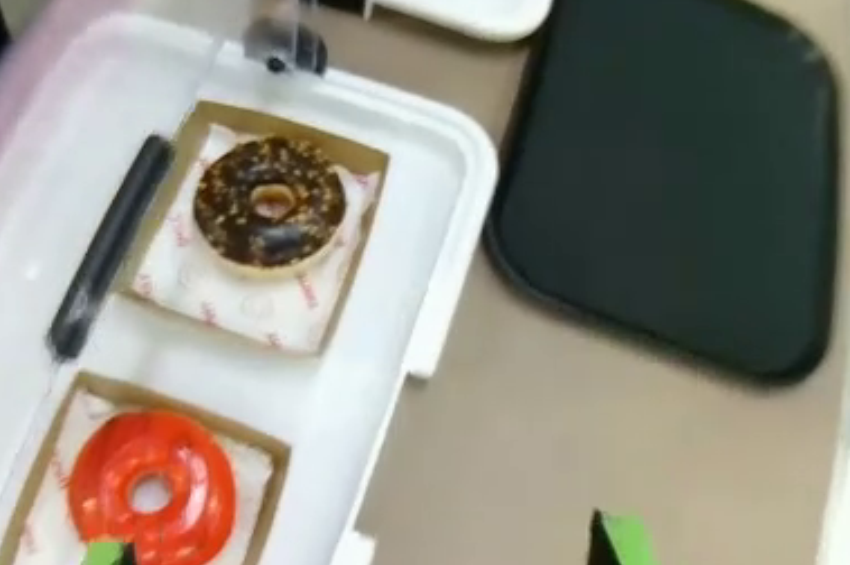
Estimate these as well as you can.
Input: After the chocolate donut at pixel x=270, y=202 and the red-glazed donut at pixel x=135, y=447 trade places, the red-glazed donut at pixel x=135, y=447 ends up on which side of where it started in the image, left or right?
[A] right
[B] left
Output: [A] right
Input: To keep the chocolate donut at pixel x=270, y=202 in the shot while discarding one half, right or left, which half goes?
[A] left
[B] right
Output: [B] right
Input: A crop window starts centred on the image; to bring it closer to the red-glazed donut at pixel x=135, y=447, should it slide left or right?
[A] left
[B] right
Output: [A] left
